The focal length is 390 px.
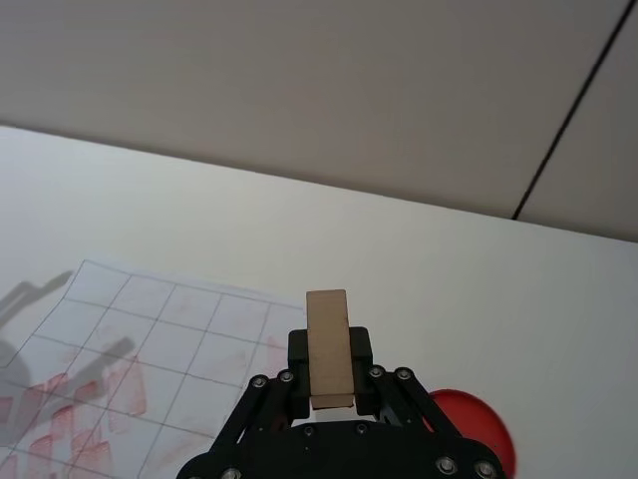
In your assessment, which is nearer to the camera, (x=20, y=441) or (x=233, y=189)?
(x=20, y=441)

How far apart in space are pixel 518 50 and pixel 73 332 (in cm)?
40.5

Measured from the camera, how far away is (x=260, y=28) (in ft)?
1.08

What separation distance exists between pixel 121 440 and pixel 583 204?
427 mm

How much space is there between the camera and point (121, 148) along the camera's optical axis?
17.00 inches

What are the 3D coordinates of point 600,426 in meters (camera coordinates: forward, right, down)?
(0.274, 0.198, 0.132)

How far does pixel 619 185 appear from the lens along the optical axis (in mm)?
343

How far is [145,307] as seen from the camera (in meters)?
0.32

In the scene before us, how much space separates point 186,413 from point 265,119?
0.27 m

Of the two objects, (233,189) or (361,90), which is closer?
(361,90)

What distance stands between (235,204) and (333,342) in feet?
0.83

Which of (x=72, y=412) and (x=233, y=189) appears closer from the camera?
(x=72, y=412)

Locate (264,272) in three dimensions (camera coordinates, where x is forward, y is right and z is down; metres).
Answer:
(0.336, -0.048, 0.029)

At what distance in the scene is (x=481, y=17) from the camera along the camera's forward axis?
28.6 centimetres

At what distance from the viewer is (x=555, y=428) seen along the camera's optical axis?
273mm

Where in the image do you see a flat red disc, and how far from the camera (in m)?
[479,428], 0.258 m

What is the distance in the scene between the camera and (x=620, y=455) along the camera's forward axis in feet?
0.86

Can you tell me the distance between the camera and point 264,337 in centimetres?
30.4
